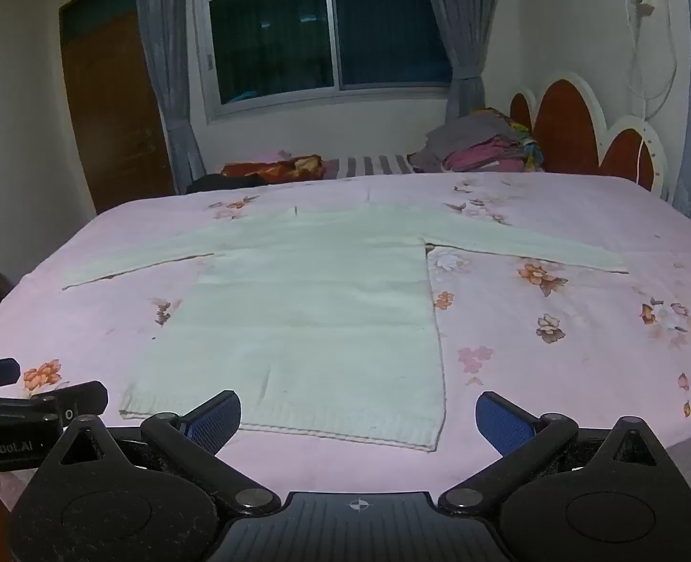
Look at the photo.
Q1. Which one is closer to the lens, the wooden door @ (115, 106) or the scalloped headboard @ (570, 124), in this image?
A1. The scalloped headboard is nearer.

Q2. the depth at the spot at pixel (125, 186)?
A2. Depth: 2.31 m.

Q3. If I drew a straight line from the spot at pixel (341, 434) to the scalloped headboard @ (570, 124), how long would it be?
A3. About 1.72 m, straight-line.

